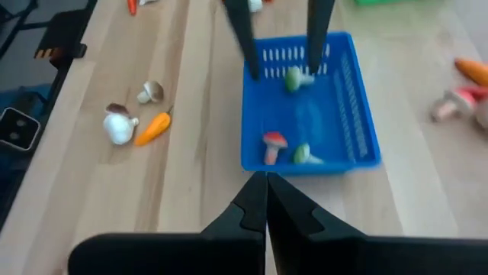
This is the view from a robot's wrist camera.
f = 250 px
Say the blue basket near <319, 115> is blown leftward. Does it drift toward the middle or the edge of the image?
the middle

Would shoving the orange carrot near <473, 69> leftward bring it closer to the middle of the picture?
yes

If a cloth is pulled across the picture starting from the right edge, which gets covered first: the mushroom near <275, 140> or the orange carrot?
the orange carrot

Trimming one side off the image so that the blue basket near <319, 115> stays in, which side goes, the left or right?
left

